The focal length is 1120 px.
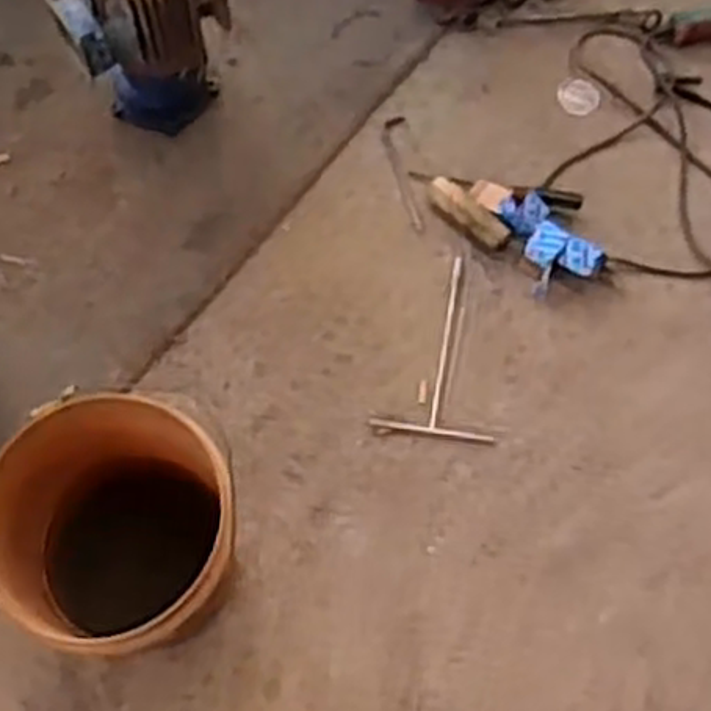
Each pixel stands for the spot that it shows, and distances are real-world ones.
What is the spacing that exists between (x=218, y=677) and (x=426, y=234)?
30.07 inches

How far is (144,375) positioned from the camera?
1722mm

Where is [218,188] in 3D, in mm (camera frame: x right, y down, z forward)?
(-226, -274, 1827)

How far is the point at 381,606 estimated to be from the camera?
1.594m

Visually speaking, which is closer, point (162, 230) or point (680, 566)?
point (680, 566)

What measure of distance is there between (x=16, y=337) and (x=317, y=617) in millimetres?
628

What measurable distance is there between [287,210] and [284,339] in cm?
22.3

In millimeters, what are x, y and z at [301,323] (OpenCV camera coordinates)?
(-86, -50, 1746)

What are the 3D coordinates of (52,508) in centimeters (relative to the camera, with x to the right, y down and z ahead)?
(-38.8, 19.5, 140.5)

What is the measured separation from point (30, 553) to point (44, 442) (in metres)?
0.240

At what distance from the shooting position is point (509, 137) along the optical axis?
6.278 feet

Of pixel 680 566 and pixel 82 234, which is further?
pixel 82 234

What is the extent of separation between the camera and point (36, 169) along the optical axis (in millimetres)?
1852

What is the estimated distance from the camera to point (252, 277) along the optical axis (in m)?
1.771

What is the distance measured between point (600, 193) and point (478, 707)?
85.1 centimetres

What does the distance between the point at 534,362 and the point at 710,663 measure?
49.7cm

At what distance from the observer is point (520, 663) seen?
5.194ft

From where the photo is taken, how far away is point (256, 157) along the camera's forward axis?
1.840 m

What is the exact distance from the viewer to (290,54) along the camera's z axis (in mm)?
1934

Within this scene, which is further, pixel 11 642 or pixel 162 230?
pixel 162 230

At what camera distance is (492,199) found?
5.900 feet
